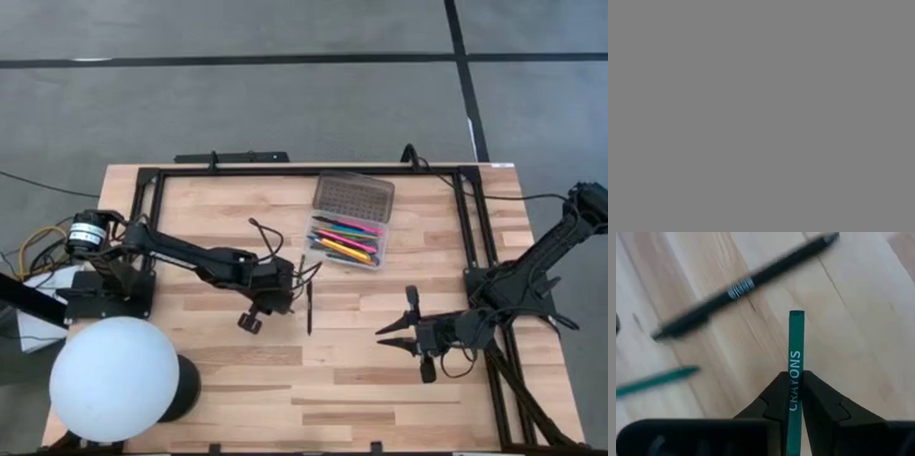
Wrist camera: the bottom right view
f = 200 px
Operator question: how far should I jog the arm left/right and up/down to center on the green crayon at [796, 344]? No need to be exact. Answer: Left 0 cm and up 2 cm.
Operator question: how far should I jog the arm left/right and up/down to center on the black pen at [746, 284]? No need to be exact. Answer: Left 3 cm and up 5 cm.
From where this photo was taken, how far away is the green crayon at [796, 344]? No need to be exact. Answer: ~10 cm.
